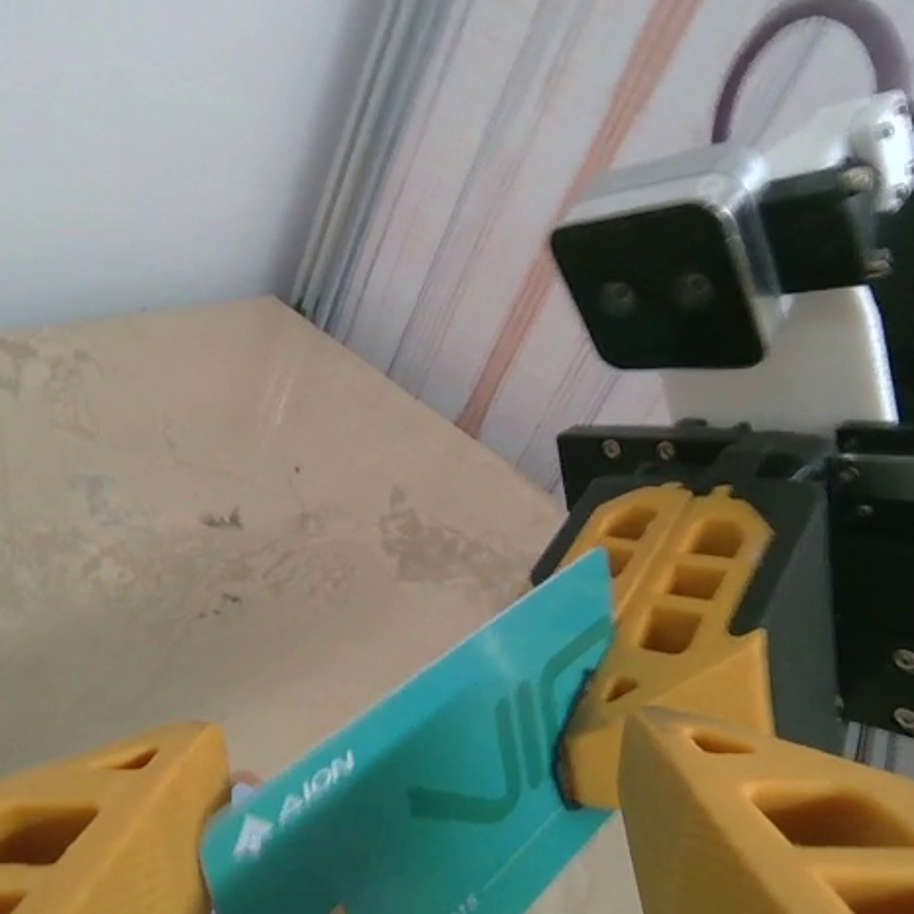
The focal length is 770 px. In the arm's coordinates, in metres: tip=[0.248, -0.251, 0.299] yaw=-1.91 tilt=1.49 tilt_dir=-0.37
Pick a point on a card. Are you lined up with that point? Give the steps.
Card: at (418, 795)
Where the gripper would land, going straight down: (390, 791)
Offset right in the picture ~ 0.005 m
Offset up in the picture ~ 0.004 m
Picture right, in the arm's axes = (cos(yaw), sin(yaw)) = (cos(-1.91), sin(-1.91)) = (-0.333, -0.943)
Picture up, in the arm's axes = (-sin(yaw), cos(yaw)) = (0.943, -0.333)
Move = offset right * picture right + offset up * picture up = 0.005 * (-0.333, -0.943) + 0.004 * (0.943, -0.333) = (0.002, -0.006) m
New position = tip + move = (0.248, -0.251) + (0.002, -0.006) = (0.250, -0.257) m
Distance to move = sqrt(0.002**2 + (-0.006)**2) = 0.006 m
Lined up (within 0.02 m)? 0.006 < 0.02, so yes
